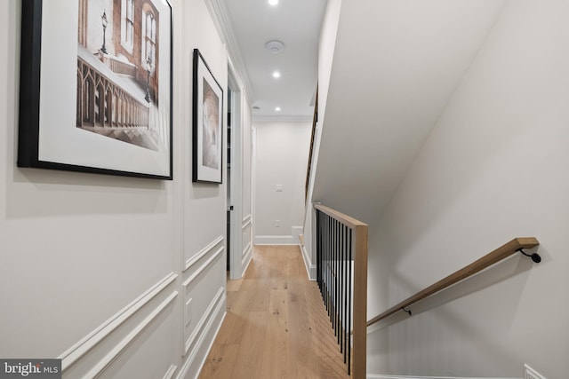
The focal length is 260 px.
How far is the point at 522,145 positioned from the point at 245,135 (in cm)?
273

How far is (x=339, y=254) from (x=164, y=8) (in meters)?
1.79

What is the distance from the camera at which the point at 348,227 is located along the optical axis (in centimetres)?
155

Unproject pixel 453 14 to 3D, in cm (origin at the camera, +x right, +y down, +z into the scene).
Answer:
(106, -110, 160)

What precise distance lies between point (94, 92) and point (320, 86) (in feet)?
6.80

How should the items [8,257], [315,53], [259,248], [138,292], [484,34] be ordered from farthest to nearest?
[259,248], [315,53], [484,34], [138,292], [8,257]

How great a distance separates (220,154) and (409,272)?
2.22 m

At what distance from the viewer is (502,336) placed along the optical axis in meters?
1.49

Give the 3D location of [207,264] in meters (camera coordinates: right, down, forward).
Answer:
(-0.52, 0.51, 1.74)

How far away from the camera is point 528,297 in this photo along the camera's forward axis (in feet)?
4.40

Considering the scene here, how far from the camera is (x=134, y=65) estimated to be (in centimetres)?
90

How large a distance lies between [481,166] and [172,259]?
199cm

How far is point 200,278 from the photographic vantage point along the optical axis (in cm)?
162

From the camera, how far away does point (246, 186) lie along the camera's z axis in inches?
140

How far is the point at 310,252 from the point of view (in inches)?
124

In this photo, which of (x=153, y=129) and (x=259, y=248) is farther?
(x=259, y=248)

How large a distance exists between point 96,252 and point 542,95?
80.4 inches

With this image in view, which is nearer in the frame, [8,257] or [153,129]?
[8,257]

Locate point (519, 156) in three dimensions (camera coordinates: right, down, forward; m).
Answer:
(1.32, -0.18, 1.44)

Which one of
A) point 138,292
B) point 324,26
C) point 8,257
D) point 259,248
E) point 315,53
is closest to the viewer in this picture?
point 8,257

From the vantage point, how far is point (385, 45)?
172cm

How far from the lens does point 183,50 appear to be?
53.0 inches

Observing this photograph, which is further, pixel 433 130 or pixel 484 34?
pixel 433 130
